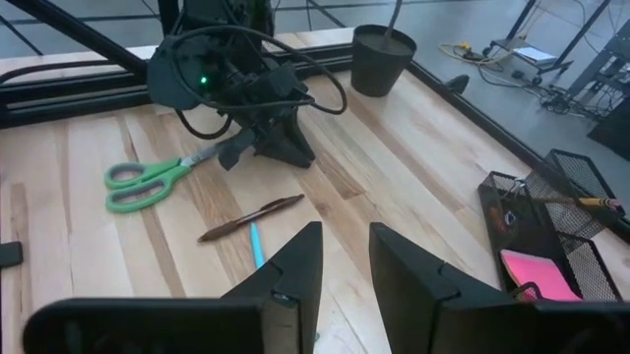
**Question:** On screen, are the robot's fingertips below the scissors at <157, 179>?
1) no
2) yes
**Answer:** 2

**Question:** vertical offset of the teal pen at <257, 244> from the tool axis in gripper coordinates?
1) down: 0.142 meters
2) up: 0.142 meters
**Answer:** 1

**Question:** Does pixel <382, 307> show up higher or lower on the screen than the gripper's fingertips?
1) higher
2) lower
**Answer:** 2

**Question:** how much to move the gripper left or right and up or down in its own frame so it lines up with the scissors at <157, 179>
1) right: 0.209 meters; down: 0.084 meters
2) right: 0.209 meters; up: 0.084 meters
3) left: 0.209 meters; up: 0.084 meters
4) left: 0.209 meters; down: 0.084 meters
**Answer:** 4

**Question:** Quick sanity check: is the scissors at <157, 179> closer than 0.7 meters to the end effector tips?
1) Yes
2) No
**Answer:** 1

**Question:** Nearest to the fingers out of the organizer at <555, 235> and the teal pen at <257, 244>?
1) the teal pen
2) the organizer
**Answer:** 1

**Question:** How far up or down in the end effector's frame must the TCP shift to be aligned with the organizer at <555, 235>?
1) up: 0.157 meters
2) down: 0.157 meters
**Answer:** 2

